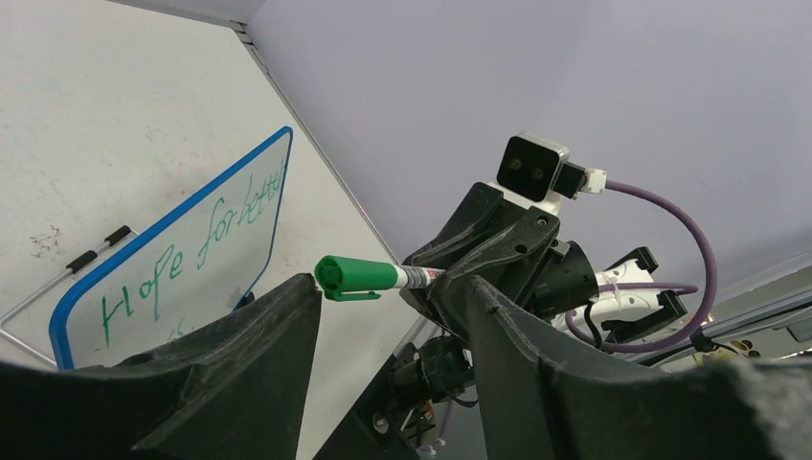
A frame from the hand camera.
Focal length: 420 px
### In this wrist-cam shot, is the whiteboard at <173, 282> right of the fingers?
No.

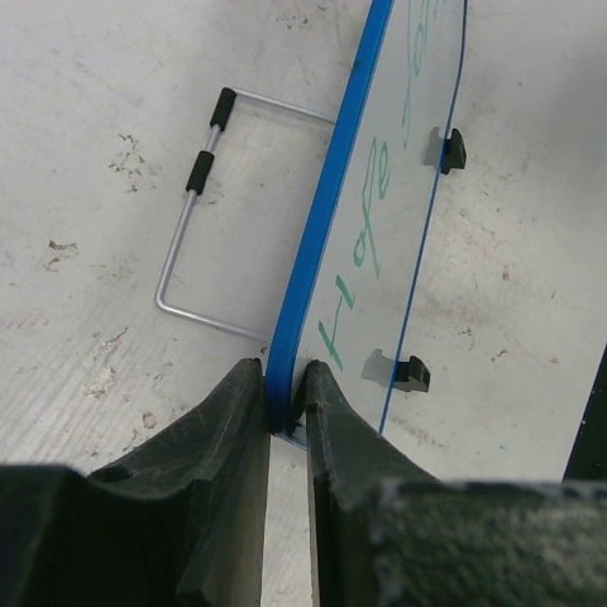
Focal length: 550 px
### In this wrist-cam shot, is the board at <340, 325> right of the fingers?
Yes.

